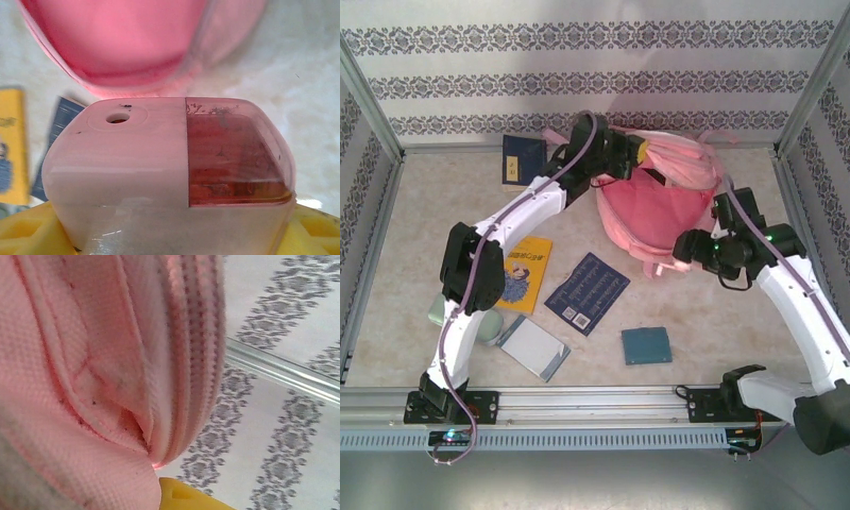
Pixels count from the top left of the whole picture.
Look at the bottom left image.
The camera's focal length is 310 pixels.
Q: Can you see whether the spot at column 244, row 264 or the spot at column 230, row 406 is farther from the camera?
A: The spot at column 230, row 406, by depth.
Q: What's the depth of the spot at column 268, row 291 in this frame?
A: Roughly 17.4 in from the viewpoint.
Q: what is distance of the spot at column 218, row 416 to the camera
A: Roughly 23.6 in from the viewpoint.
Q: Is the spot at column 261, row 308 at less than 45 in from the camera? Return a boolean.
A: true
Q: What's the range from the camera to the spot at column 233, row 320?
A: Approximately 21.5 in.
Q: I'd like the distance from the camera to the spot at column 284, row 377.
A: Depth: 23.8 in.
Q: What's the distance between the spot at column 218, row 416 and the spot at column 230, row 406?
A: Around 1.2 in.
